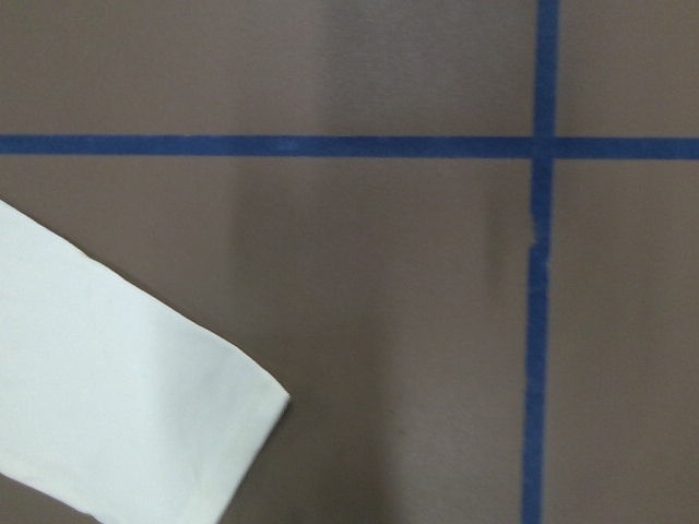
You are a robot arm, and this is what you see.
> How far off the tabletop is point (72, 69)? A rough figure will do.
About 0 in.
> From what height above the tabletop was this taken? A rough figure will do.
About 10 in.
